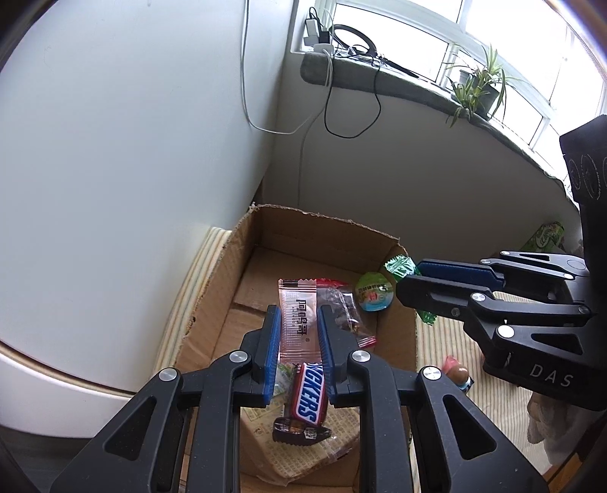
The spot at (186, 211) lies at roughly 219 mm from the camera.
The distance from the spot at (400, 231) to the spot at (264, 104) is 584 mm.
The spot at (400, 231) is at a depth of 736 mm.
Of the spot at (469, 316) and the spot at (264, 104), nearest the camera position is the spot at (469, 316).
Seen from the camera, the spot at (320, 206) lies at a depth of 711 mm.
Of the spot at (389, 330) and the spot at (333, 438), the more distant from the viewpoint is the spot at (389, 330).
